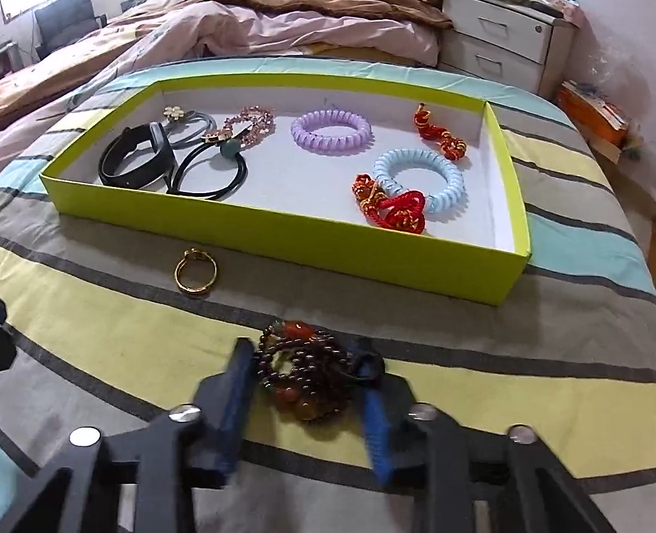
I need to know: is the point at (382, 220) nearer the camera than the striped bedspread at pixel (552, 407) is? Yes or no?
No.

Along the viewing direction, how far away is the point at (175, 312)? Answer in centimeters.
13.8 cm.

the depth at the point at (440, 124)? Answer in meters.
0.221 m.

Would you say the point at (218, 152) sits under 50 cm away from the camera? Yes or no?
Yes.

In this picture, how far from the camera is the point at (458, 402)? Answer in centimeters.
11.4 cm.

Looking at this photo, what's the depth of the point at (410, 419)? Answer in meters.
0.079 m.

